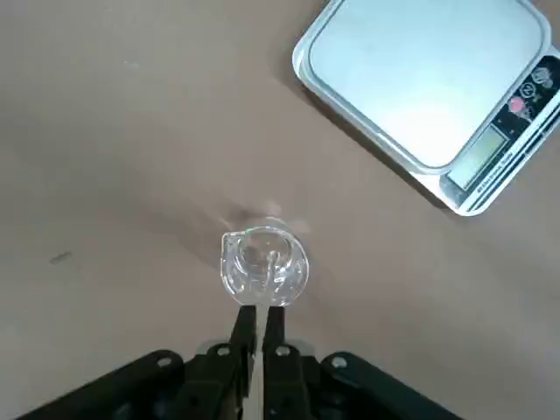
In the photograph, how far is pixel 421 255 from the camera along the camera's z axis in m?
0.307

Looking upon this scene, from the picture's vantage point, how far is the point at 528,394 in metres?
0.332

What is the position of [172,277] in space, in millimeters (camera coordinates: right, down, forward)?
(-96, 56, 299)

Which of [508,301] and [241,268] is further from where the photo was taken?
[508,301]

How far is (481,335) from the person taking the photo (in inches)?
12.64

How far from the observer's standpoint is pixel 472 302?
316 millimetres

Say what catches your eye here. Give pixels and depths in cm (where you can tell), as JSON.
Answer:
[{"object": "balance", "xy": [429, 87], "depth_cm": 25.2}, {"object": "small beaker", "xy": [263, 265]}, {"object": "thin clear rod", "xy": [262, 299]}]

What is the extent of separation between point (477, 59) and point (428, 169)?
3.46 inches

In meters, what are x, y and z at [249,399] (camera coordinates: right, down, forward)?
(-0.030, 0.175, 0.320)

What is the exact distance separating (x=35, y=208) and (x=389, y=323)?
328 mm

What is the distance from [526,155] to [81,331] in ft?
1.346

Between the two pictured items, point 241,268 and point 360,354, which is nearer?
point 241,268

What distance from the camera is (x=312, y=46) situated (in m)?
0.245

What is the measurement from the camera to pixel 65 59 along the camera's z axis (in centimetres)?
27.0

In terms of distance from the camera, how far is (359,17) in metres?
0.244

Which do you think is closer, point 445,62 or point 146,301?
point 445,62

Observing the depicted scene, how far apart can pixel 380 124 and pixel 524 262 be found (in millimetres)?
198

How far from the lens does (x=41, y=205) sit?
28.5 centimetres
